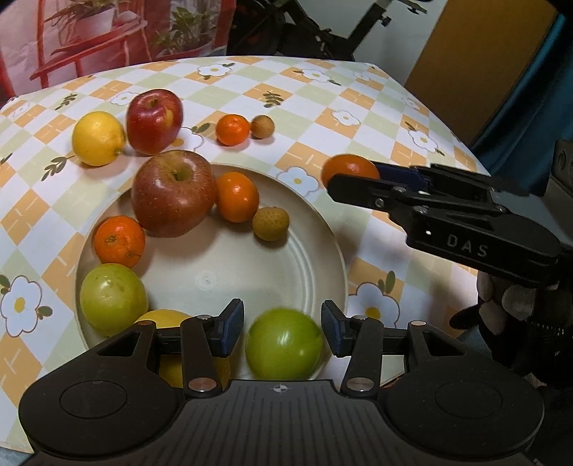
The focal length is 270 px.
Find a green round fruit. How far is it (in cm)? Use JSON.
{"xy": [283, 345], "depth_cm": 13.4}
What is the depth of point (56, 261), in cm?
17.2
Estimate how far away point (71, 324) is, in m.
0.15
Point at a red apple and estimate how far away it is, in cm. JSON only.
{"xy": [154, 118], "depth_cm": 20.8}
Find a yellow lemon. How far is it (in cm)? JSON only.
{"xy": [98, 136], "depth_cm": 19.5}
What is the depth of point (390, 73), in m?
1.16
